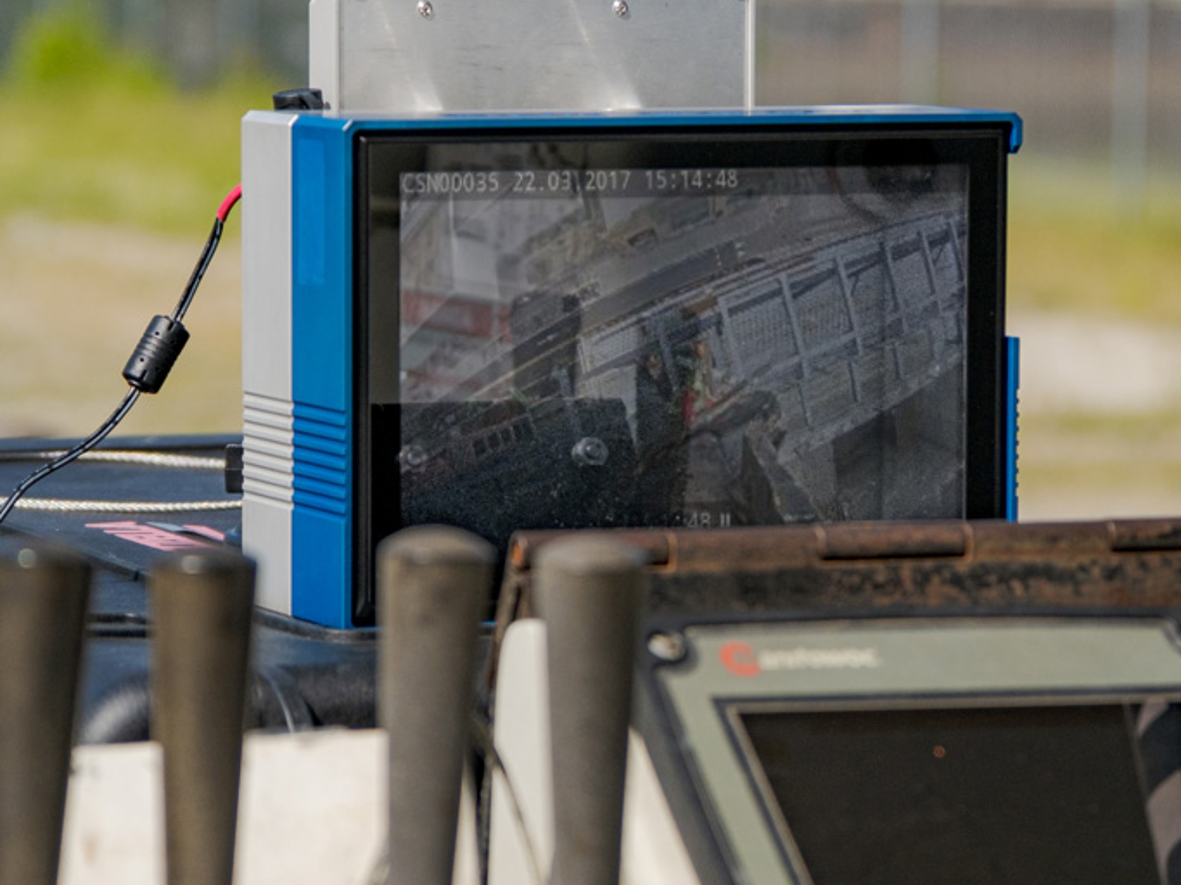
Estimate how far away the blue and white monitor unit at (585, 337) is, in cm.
304.6
